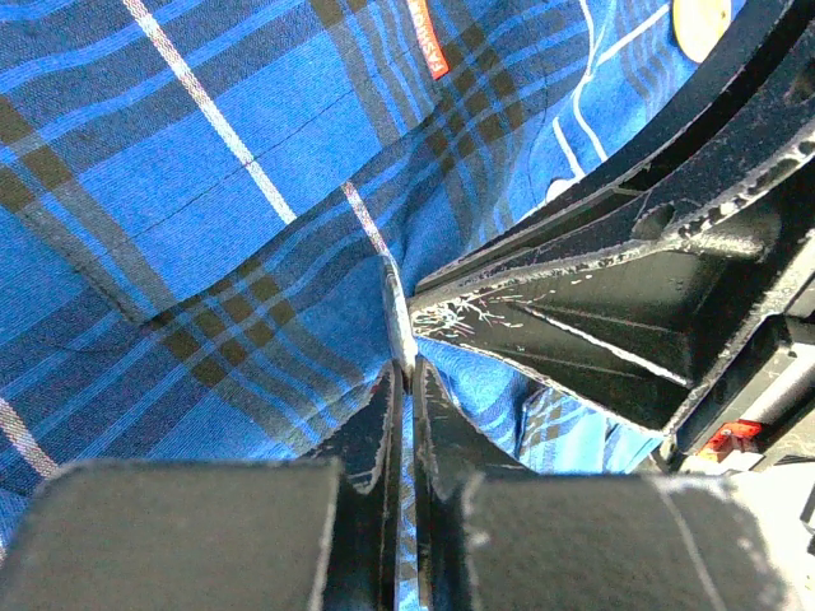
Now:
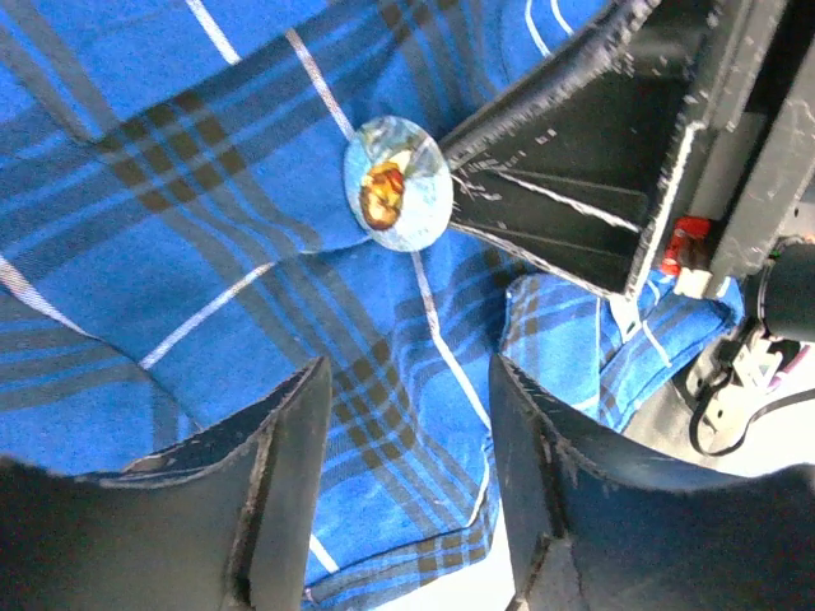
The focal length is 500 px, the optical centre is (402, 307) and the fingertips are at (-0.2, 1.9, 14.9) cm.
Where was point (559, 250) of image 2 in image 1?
[585, 375]
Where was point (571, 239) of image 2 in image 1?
[599, 365]
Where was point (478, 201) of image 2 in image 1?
[496, 327]
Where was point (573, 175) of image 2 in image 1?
[607, 312]
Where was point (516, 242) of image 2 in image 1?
[539, 369]
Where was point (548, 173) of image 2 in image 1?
[579, 310]
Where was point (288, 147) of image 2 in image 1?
[335, 288]
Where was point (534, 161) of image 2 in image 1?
[564, 298]
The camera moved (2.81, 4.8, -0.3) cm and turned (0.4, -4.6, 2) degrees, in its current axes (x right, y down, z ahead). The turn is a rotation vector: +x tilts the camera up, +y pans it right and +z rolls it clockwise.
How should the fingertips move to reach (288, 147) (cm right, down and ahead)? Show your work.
In image 1: (335, 288)
Lens distortion: small
With the camera's turn undone = (335, 288) rotated by (-0.4, 4.6, -2) degrees = (375, 293)
Parallax in y = 293 - 147 = 146 px
Pixels from centre = 293 - 307 = -14 px
Depth = (focal length * move down - pixels from centre * move ahead) / parallax = (500 * 4.8 - (-14) * (-0.3)) / 146 = (2400 - 4.2) / 146 = 2395.8 / 146 = 16.4 cm
Right of the camera = (x - centre x) * depth / focal length = (288 - 402) * 16.4 / 500 = -3.7 cm
Down from the camera = (y - centre y) * depth / focal length = (147 - 307) * 16.4 / 500 = -5.2 cm
From the fingertips = (right, down, depth) - fingertips = (-3.7, -5.2, 16.4) - (-0.2, 1.9, 14.9) = (-3.5, -7.1, 1.5) cm
Between the fingers? no
